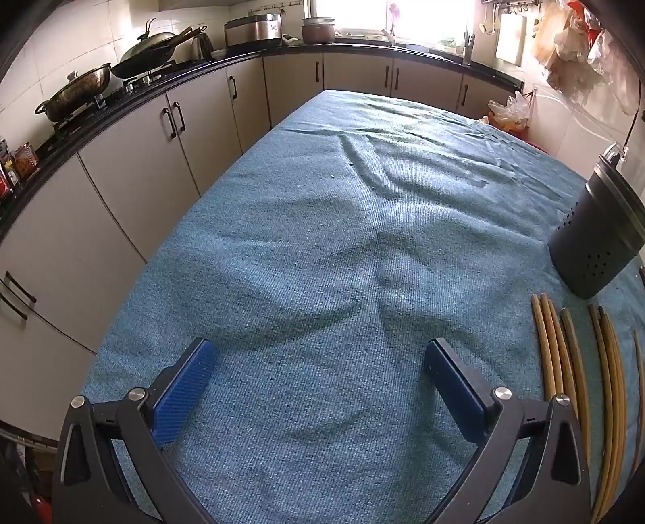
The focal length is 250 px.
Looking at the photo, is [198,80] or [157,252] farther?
[198,80]

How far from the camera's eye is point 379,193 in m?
0.181

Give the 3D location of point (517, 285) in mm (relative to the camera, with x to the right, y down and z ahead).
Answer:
(136, 12, 131)

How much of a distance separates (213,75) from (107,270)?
2.916ft

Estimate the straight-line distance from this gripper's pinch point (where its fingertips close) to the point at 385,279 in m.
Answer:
0.047

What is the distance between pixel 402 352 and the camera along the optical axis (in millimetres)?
111

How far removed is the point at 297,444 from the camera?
0.281ft

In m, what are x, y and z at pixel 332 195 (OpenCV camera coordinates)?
(0.009, -0.054, 0.179)

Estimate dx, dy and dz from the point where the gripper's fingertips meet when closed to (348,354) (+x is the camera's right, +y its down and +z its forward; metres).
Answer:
(0.013, 0.006, -0.020)

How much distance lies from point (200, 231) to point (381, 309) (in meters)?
0.129

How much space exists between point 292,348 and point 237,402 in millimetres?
37

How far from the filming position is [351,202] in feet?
0.571

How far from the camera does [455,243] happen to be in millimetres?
153

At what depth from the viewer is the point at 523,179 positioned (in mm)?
218

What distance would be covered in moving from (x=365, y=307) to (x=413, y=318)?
2.6 centimetres

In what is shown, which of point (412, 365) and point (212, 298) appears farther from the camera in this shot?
point (212, 298)

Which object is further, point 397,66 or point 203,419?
point 397,66

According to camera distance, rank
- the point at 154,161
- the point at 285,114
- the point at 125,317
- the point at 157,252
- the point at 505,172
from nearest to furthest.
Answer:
the point at 125,317, the point at 157,252, the point at 505,172, the point at 154,161, the point at 285,114

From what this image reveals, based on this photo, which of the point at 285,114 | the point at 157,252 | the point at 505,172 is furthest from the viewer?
the point at 285,114

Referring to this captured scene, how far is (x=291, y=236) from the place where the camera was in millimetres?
154

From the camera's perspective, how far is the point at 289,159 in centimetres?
21.2

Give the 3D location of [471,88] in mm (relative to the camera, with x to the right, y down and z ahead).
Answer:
(777, -925, 841)

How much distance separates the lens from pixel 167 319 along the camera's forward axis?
4.63 inches

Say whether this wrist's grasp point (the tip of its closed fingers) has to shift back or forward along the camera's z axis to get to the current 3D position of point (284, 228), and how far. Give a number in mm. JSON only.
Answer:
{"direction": "forward", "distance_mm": 28}

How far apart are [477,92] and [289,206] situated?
1.377 m

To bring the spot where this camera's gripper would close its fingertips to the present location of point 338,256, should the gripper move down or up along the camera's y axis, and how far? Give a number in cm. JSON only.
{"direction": "up", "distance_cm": 4.2}

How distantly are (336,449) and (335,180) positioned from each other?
182 millimetres
